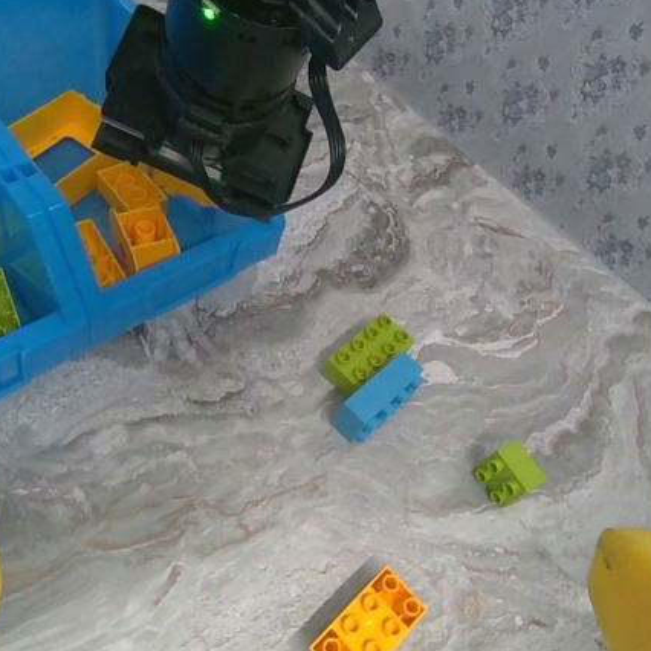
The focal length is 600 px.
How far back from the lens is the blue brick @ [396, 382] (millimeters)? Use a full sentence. The camera sees the blue brick @ [396, 382] at a depth of 392 mm.
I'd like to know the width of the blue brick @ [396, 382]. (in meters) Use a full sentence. From the image, the width of the blue brick @ [396, 382] is estimated at 0.025 m.
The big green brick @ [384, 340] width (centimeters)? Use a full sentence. A gripper closing on the big green brick @ [384, 340] needs an opening of about 2.8 cm.
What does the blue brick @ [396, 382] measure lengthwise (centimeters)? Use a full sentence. The longest measurement of the blue brick @ [396, 382] is around 7.0 cm.
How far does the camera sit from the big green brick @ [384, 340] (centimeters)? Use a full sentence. Measured from the camera, the big green brick @ [384, 340] is 42.3 cm away.
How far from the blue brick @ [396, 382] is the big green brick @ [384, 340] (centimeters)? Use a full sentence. The distance of the big green brick @ [384, 340] from the blue brick @ [396, 382] is about 4.2 cm.
